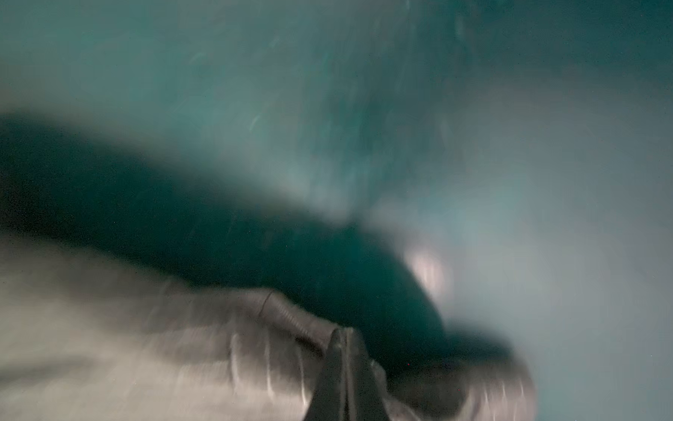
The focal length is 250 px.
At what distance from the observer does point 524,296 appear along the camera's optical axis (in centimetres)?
13.1

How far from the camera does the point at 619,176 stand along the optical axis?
10.5cm

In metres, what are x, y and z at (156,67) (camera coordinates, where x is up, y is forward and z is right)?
(0.054, 0.099, -0.072)

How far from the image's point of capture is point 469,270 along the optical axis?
0.127 m

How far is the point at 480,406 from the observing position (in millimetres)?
138

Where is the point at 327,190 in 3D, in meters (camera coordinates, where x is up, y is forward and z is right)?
(0.009, 0.115, -0.004)

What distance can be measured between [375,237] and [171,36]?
0.115 metres

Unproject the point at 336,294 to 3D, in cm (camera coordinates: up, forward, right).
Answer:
(-4.2, 13.7, 0.0)

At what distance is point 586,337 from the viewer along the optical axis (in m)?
0.139

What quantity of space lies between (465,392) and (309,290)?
0.097 m

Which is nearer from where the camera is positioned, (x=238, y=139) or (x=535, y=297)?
(x=238, y=139)

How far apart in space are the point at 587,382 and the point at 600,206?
0.109 meters

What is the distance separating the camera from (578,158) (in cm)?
10.3

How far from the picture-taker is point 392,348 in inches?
5.87

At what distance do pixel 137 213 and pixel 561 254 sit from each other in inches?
8.09

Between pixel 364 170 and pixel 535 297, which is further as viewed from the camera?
pixel 535 297

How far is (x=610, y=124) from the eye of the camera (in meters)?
0.098

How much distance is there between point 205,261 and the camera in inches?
5.18

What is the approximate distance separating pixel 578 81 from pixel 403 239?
8.8 centimetres

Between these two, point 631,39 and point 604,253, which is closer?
point 631,39

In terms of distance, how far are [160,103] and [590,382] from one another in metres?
0.265
